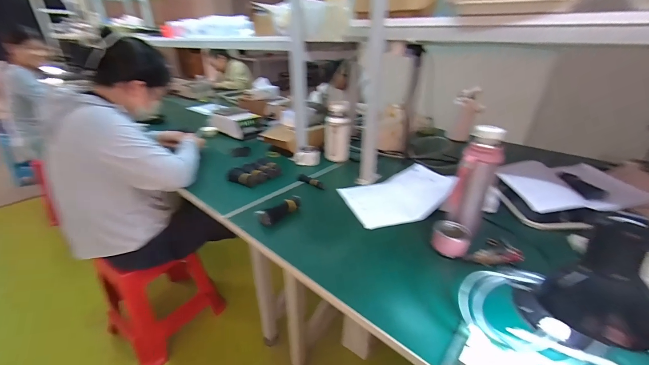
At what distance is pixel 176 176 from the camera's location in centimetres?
88.3

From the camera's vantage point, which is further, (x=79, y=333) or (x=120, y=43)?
(x=79, y=333)

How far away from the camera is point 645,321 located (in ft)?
0.928

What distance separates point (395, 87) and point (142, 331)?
53.05 inches

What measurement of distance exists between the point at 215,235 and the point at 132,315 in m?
0.410

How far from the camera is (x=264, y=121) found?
4.486 feet

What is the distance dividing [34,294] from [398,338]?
173.0cm

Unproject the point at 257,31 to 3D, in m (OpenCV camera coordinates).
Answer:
(-0.277, -0.627, 1.144)

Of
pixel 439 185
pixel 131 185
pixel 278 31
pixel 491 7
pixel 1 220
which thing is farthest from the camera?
pixel 1 220

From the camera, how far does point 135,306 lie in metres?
1.055

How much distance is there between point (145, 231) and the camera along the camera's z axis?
957 millimetres

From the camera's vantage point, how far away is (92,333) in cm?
140.6

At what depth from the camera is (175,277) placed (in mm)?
1526

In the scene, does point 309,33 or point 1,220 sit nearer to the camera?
point 309,33

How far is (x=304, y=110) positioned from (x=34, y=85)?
1906mm

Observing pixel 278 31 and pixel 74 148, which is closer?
pixel 74 148

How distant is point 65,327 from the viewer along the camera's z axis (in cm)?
133.5

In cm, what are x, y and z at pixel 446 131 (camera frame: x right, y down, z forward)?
(60.9, -25.3, 137.4)

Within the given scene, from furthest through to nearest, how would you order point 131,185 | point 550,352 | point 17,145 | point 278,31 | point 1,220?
point 17,145
point 1,220
point 278,31
point 131,185
point 550,352

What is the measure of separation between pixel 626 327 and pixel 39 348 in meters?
1.938

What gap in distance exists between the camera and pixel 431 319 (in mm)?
487

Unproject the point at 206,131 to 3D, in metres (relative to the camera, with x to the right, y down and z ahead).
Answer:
(-0.578, -0.250, 1.359)

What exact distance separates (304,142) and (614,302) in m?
0.902
